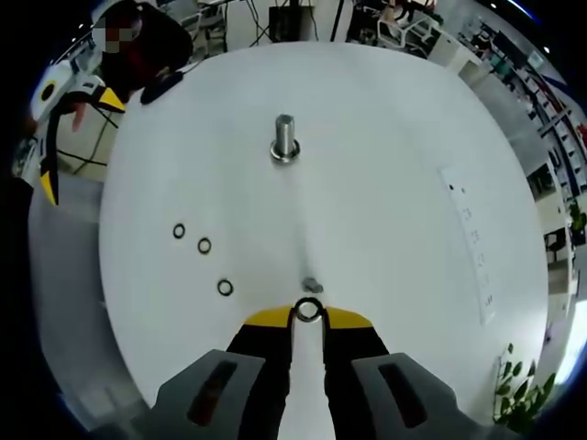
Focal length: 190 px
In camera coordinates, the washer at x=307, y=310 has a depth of 12.2 cm.
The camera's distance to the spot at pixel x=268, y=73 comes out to 28.6 cm.
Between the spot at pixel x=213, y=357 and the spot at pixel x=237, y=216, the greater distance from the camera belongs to the spot at pixel x=237, y=216.
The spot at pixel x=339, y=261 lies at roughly 20.6 cm from the camera.
